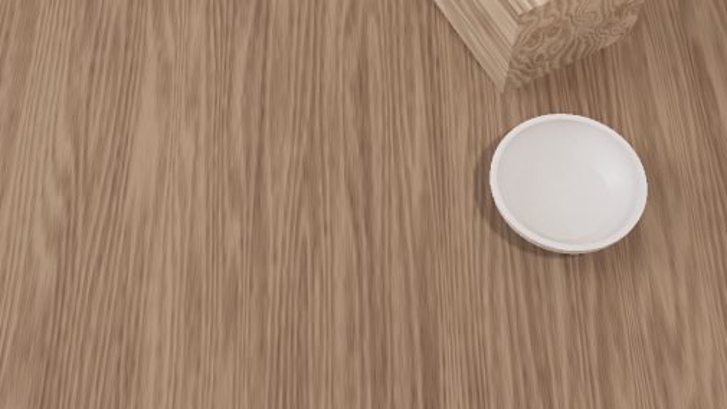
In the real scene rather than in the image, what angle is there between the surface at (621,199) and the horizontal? Roughly 44 degrees.
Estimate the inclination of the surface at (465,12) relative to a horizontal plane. Roughly 90 degrees.
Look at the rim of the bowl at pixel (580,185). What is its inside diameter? Roughly 74 millimeters.
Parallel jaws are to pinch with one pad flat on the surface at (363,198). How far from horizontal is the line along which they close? Roughly 90 degrees.
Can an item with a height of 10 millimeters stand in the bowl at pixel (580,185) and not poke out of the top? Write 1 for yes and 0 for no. 1
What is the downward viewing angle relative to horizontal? Roughly 62 degrees.
